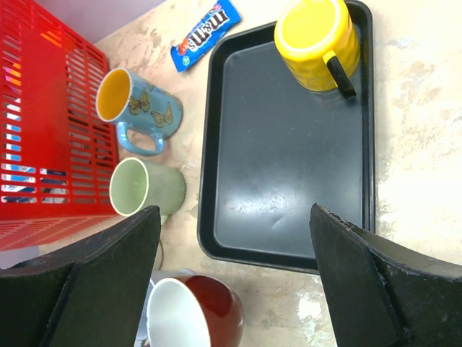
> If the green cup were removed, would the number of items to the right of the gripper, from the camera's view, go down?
no
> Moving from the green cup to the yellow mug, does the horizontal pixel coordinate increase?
yes
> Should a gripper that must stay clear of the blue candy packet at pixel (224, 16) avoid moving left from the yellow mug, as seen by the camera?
yes
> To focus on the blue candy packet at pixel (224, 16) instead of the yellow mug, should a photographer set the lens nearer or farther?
farther
